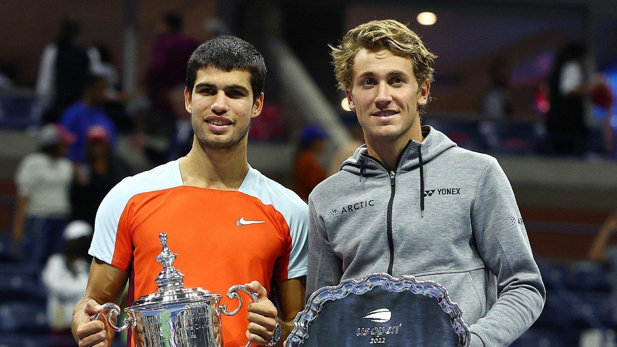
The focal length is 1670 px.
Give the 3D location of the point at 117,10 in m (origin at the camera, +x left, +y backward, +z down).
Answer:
(2.98, -26.02, -2.54)

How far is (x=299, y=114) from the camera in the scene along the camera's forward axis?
2202cm

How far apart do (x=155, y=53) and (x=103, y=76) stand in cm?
59

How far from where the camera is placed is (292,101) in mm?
22484

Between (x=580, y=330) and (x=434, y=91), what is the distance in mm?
11434

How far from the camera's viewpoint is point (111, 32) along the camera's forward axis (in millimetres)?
26219

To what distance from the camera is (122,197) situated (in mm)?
5422

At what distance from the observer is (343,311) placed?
14.3 feet

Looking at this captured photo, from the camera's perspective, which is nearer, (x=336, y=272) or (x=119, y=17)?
(x=336, y=272)

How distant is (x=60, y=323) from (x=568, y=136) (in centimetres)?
1076

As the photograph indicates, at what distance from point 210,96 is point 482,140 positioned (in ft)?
57.1

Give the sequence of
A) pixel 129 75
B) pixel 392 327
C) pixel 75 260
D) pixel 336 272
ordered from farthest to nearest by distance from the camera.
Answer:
1. pixel 129 75
2. pixel 75 260
3. pixel 336 272
4. pixel 392 327

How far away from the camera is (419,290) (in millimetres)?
4270

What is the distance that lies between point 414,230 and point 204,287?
76 cm

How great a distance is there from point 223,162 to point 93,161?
8774 mm

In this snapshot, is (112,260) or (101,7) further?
(101,7)

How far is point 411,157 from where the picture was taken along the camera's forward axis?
5023 mm

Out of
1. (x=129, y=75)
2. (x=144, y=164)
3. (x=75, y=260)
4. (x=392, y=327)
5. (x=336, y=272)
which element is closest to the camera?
(x=392, y=327)

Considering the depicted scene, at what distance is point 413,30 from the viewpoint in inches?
213

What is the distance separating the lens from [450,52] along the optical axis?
2756 centimetres

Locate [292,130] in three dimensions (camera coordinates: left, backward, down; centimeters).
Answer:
(22, -2214, -57)

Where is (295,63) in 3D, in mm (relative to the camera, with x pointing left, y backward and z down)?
(180, -23969, -1584)

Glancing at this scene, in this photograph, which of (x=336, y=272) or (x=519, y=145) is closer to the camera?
(x=336, y=272)
